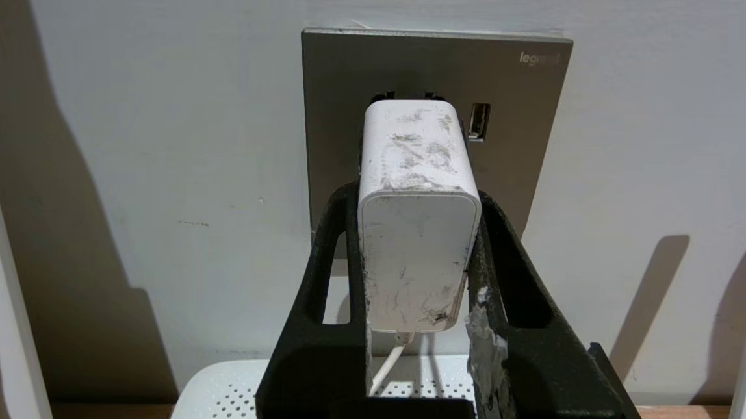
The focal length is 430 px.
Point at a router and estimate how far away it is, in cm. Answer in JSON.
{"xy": [218, 399], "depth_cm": 19.0}
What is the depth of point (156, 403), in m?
0.229
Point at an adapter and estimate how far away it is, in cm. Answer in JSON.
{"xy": [416, 236], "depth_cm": 10.6}
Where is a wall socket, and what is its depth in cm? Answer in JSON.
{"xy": [511, 152], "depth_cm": 15.6}
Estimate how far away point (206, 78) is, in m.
0.146
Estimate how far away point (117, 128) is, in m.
0.154
